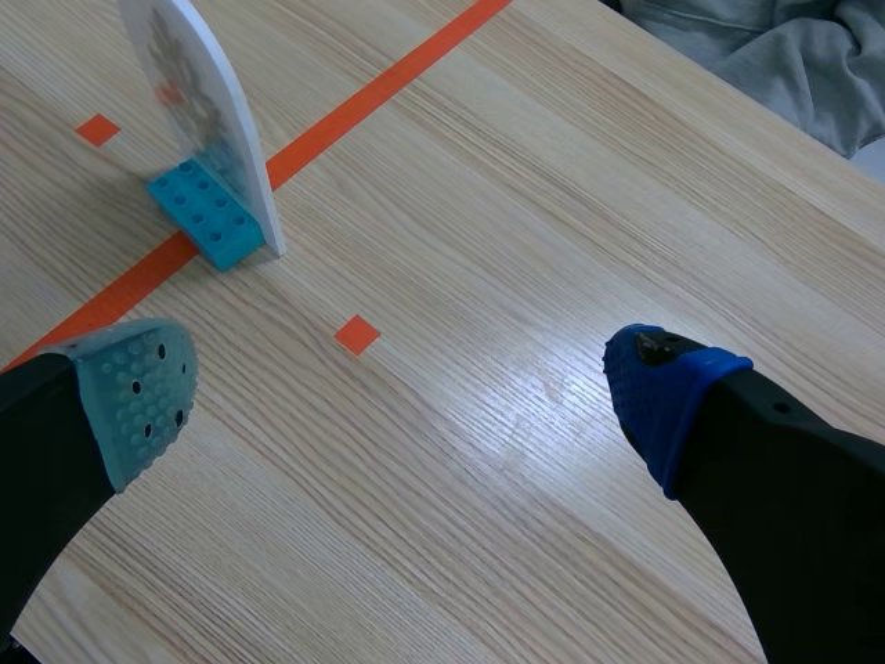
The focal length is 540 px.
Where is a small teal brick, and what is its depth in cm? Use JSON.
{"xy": [226, 234], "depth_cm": 30.4}
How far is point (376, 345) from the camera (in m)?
0.32
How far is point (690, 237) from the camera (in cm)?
39.6
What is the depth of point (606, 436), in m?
0.32
